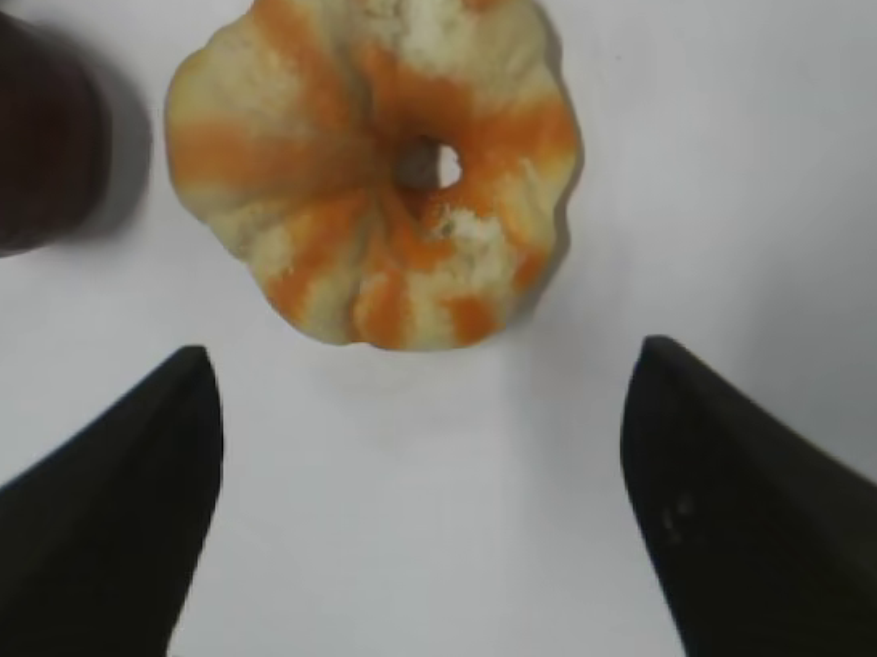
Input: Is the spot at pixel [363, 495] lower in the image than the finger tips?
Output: yes
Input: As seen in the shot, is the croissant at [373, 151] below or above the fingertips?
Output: above
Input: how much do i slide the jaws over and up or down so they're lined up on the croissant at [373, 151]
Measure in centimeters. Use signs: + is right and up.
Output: [-1.1, +1.4]
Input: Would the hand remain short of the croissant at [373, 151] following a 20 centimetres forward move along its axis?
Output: no
